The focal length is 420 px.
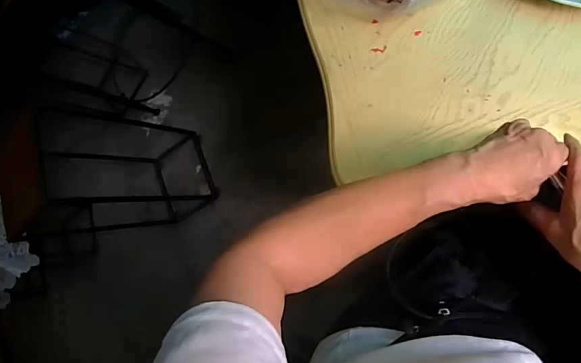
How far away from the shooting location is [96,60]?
2168mm

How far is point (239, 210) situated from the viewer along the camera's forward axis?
1608 millimetres

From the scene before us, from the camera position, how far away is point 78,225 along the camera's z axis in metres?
2.08

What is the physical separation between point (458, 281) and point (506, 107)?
0.983ft

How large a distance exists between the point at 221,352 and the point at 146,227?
1808 mm

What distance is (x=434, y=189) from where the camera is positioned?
12.61 inches

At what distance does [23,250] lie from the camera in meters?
1.61

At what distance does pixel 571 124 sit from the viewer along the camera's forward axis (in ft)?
1.54

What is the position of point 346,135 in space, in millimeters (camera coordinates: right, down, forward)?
(81, -69, 620)

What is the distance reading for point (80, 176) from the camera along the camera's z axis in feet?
6.64

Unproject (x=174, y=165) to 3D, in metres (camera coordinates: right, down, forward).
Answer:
(-0.510, -0.082, 1.792)

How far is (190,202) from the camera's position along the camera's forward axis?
1749mm

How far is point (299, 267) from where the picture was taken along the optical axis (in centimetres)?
33.9

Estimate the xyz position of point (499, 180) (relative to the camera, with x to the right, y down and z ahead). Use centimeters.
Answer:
(17.1, -0.4, 31.5)
